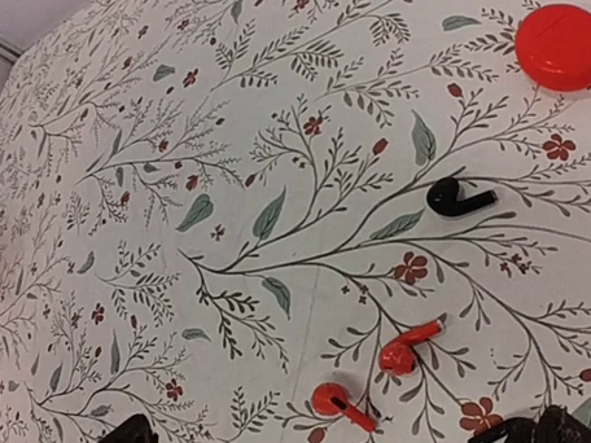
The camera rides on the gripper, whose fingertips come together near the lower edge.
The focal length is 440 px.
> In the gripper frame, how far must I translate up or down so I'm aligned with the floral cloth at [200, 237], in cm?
Move 4.1 centimeters down.
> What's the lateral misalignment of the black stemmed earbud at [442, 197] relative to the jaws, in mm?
I'd say 45 millimeters to the right.
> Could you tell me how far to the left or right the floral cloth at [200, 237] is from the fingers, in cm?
Something like 8.8 centimeters to the left.
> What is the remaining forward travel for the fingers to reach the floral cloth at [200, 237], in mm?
177 millimeters more.
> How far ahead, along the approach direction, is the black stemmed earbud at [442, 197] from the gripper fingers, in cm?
The black stemmed earbud at [442, 197]: 11.7 centimeters.
